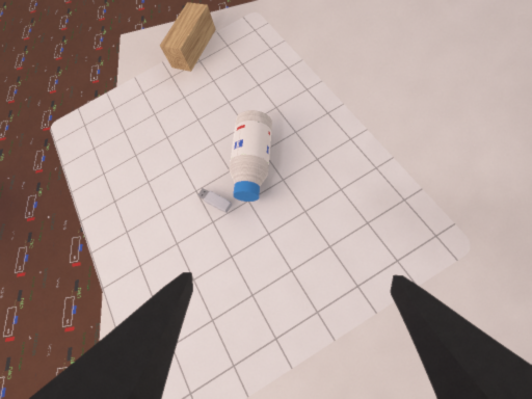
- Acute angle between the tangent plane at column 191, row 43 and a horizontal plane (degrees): 89
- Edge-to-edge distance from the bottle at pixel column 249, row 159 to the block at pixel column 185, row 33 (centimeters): 14.5
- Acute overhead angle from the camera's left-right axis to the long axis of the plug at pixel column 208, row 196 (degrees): 31
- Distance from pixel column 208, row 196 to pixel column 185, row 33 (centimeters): 25.1
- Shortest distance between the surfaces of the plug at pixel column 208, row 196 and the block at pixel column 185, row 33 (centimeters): 20.5
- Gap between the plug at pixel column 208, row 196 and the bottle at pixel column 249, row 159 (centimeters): 1.2
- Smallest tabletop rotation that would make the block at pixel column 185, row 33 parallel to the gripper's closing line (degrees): 69
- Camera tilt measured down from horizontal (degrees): 65
